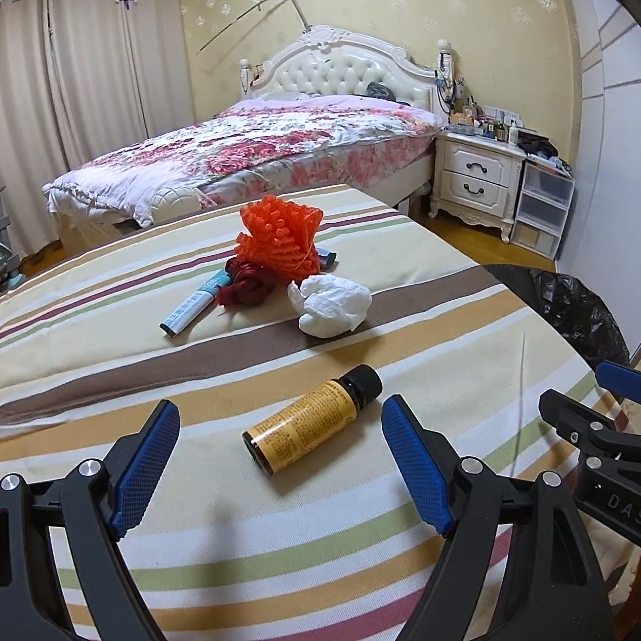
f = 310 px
To make 'the small bottle seen at (312, 426) is ___ the camera than the tube' true, which would you put in the blank, closer to or farther from? Format: JSON

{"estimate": "closer to"}

Which half of the frame is the better place to drop a tool that must not touch the tube, right or left? Format: JSON

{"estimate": "right"}

If someone at the camera is told to take the rightmost of the two, which do they pick, the white paper wad or the tube? Format: JSON

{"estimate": "the white paper wad"}

Using the usual image convention with the origin at the top-left corner, which has a greater row index: the white paper wad or the small bottle seen at (312, 426)? Format: JSON

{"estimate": "the small bottle"}

Sweeping upward from the bottom border of the picture, would the tube be reached before the small bottle seen at (312, 426)? Format: JSON

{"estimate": "no"}

